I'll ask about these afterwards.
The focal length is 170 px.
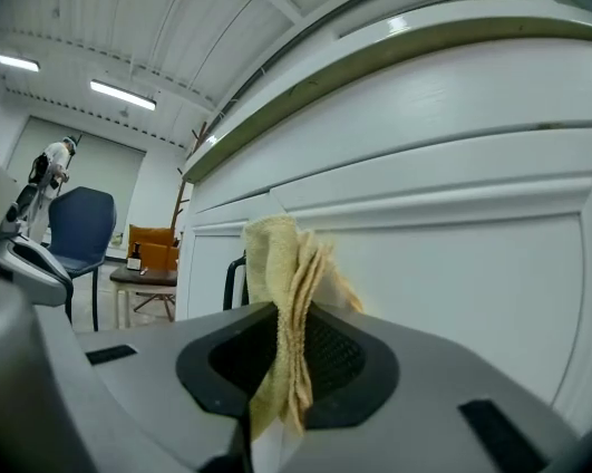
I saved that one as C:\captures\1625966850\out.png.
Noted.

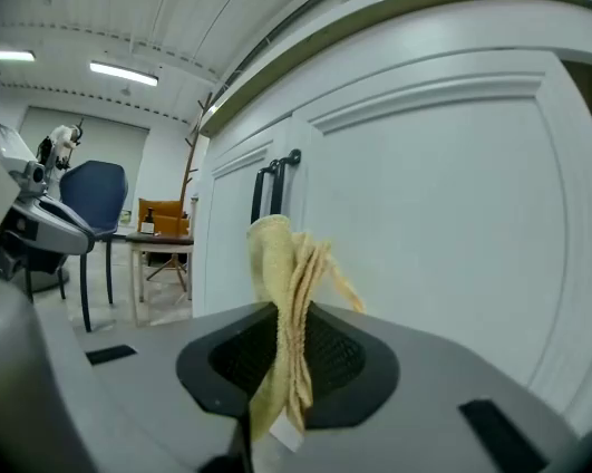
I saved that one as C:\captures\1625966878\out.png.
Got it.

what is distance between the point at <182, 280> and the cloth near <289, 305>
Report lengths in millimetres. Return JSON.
{"estimate_mm": 1391}

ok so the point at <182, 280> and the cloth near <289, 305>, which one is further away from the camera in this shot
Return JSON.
{"estimate": "point at <182, 280>"}

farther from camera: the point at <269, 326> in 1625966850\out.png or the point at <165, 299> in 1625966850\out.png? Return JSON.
{"estimate": "point at <165, 299> in 1625966850\\out.png"}

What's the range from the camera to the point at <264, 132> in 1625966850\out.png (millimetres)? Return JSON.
{"estimate_mm": 205}

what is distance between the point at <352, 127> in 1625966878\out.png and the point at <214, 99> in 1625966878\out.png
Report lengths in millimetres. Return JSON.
{"estimate_mm": 3626}

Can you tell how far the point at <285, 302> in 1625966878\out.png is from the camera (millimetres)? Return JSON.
{"estimate_mm": 102}

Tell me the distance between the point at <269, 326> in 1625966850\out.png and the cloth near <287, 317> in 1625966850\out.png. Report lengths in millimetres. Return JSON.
{"estimate_mm": 12}

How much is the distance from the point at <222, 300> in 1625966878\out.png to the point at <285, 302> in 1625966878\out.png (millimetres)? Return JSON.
{"estimate_mm": 245}

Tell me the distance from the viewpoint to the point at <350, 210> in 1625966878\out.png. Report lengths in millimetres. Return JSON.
{"estimate_mm": 134}

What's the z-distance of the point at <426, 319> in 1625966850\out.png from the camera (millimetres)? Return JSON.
{"estimate_mm": 76}

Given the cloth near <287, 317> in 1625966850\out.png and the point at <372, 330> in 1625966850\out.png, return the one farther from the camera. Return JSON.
{"estimate": "cloth near <287, 317> in 1625966850\\out.png"}

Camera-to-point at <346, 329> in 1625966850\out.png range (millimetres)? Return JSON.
{"estimate_mm": 74}

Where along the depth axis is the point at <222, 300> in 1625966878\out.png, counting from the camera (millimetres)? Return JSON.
{"estimate_mm": 294}

